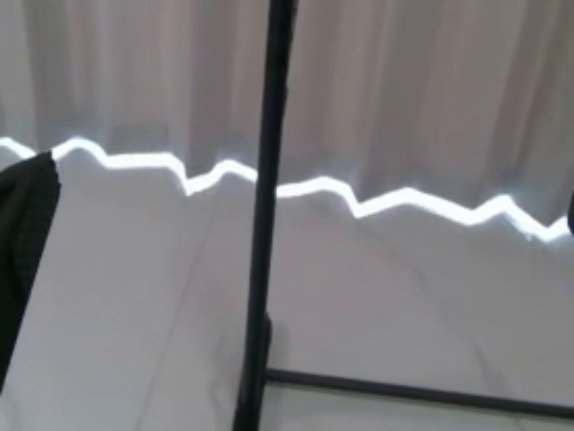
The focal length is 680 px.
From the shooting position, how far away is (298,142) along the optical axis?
4.591ft

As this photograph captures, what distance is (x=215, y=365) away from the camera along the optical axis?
1075 millimetres

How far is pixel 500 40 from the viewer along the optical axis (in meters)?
1.216

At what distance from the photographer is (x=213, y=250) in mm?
1312

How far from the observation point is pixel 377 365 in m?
1.118

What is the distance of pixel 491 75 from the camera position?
1.249 metres

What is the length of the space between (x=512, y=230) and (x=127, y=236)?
80.7 centimetres

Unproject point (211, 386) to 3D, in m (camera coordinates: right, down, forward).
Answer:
(-0.116, 0.261, 1.042)

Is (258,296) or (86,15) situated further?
(86,15)

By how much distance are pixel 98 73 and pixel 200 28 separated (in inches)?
9.63

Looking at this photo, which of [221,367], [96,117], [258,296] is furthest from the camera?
[96,117]

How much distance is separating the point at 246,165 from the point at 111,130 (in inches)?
11.60

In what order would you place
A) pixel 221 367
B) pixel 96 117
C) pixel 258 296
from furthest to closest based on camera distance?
1. pixel 96 117
2. pixel 221 367
3. pixel 258 296

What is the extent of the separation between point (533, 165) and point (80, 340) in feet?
3.057

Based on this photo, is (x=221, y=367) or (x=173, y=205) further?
(x=173, y=205)

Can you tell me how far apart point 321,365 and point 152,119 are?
24.36 inches

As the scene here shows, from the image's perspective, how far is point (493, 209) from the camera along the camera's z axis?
1.492m

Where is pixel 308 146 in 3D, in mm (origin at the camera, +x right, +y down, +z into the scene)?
(45, -143, 1405)

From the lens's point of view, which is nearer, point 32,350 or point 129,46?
point 32,350

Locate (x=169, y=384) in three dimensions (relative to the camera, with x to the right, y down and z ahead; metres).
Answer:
(-0.179, 0.256, 1.032)

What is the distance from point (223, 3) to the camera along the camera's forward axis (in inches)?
47.81

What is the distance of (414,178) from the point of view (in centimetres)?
147.8

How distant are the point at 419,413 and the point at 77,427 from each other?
1.647 ft
